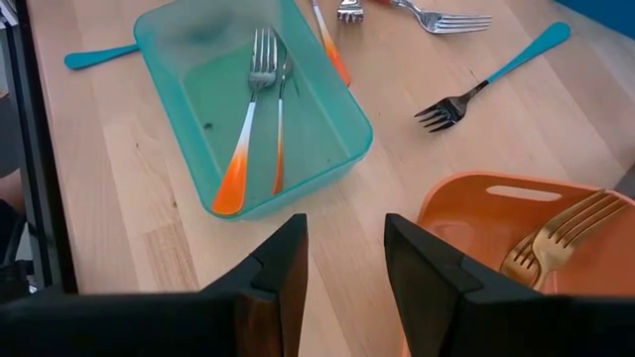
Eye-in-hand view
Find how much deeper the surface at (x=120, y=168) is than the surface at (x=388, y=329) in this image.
4.0 cm.
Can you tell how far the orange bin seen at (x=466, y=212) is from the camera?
26.2 cm.
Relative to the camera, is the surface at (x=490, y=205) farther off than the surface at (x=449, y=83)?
No.
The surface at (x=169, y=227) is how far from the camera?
27.4 cm.
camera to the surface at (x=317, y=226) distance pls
27.2 cm.
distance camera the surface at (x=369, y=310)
25.4 cm.
